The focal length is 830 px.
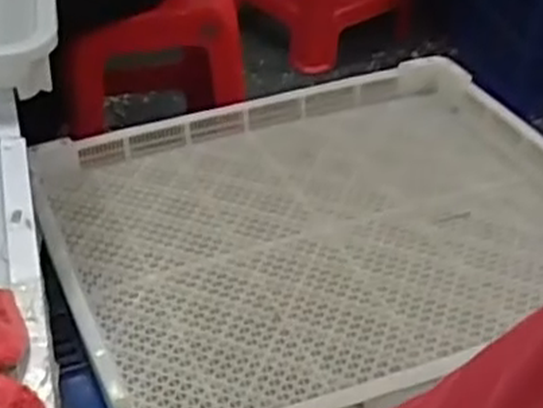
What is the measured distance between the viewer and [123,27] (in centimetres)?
139.9

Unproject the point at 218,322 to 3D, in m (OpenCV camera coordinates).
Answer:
(-0.057, 0.130, 0.904)

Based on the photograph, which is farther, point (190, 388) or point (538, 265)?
point (538, 265)

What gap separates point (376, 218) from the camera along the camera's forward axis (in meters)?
1.057

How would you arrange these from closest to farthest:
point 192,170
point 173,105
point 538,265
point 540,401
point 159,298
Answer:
point 540,401, point 159,298, point 538,265, point 192,170, point 173,105

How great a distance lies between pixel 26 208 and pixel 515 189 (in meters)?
0.642

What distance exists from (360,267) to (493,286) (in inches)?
5.93

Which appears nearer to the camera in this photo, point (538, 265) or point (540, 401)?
point (540, 401)

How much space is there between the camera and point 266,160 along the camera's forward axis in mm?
1147

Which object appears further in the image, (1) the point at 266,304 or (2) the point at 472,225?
(2) the point at 472,225

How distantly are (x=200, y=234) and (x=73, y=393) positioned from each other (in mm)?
261

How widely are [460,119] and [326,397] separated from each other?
0.592m

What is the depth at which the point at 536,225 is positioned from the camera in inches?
41.27

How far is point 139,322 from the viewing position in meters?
0.892

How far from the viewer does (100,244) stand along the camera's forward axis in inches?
38.87

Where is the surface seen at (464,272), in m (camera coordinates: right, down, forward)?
(0.222, 0.081, 0.991)

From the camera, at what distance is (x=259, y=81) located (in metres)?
2.109

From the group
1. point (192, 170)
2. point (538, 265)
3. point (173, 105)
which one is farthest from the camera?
point (173, 105)

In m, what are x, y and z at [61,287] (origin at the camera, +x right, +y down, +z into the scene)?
(-0.231, 0.091, 0.894)

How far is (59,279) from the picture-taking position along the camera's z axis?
0.902 m

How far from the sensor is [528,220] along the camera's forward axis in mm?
1055

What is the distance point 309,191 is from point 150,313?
29.4 cm

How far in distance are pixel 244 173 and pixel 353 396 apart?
399 millimetres
